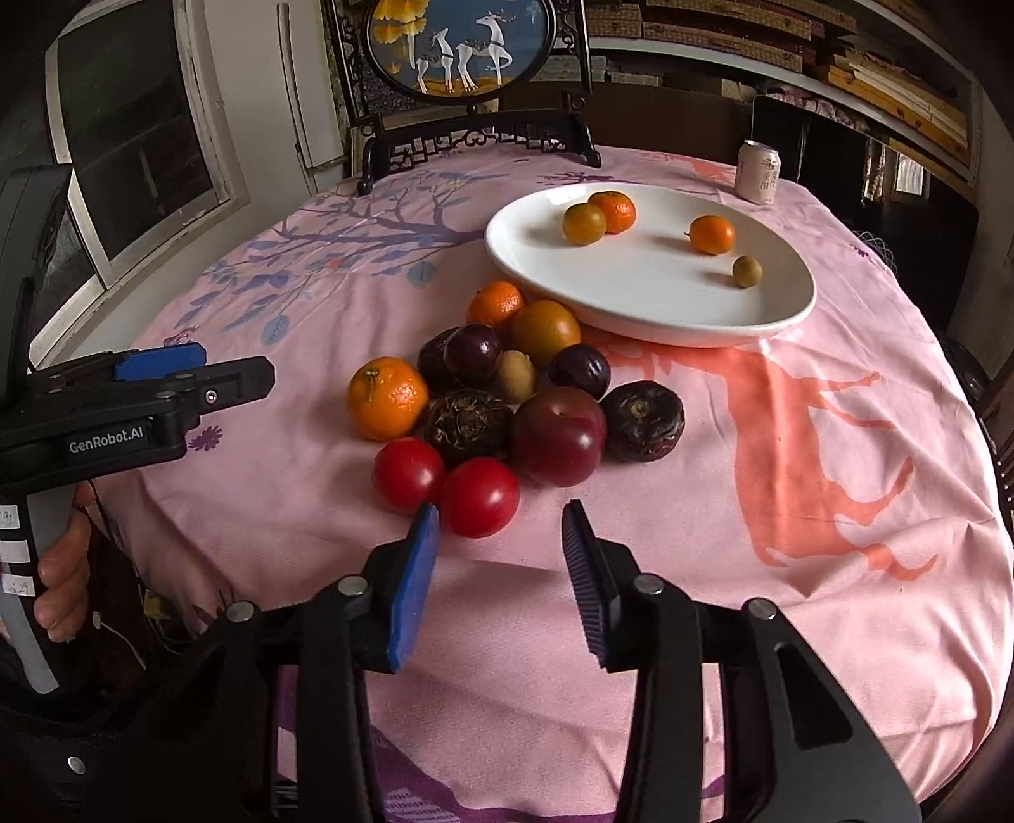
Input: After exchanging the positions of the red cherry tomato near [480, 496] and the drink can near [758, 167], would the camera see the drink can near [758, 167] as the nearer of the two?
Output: Yes.
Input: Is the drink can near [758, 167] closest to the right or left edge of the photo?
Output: Right.
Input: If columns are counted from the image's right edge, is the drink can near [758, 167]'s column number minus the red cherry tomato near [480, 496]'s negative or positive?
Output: Negative.
